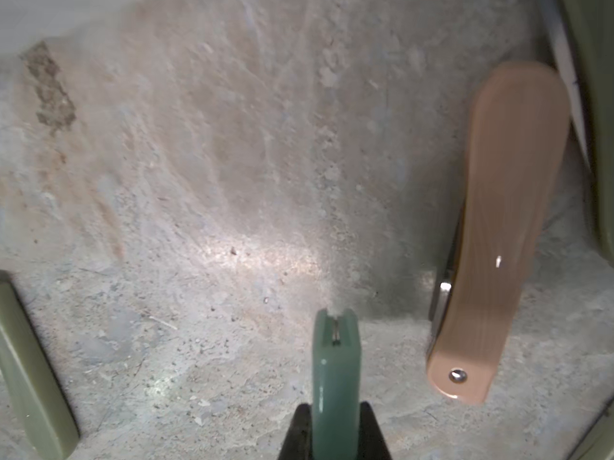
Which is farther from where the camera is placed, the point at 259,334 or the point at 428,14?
the point at 259,334

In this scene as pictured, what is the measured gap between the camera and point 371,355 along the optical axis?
0.400 ft

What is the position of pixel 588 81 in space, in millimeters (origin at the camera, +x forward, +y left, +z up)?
(74, -67, 33)

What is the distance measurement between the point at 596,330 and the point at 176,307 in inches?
5.95

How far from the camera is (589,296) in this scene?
0.098 m

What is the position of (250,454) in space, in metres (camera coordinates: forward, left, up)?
(0.158, 0.027, -0.102)

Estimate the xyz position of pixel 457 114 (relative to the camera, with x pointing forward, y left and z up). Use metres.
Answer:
(0.087, -0.041, 0.029)

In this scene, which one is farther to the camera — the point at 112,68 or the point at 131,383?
the point at 131,383

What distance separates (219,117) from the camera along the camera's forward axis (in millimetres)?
100

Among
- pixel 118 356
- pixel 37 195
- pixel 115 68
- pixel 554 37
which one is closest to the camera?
pixel 554 37

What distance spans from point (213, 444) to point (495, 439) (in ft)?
0.420

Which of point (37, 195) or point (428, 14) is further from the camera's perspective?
point (37, 195)

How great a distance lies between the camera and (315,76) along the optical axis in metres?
0.091

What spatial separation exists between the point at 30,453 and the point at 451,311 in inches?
9.50

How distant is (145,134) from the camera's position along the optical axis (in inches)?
4.21

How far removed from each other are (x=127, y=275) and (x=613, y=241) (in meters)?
0.161

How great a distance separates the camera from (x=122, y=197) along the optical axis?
117 mm

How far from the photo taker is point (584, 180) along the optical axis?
0.279 feet

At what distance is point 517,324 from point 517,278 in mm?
25

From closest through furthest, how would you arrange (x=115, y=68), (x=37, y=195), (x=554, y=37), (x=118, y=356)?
(x=554, y=37) < (x=115, y=68) < (x=37, y=195) < (x=118, y=356)

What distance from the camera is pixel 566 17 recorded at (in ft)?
0.233

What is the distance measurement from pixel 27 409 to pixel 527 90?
0.776 ft

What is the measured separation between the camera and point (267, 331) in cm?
12.7
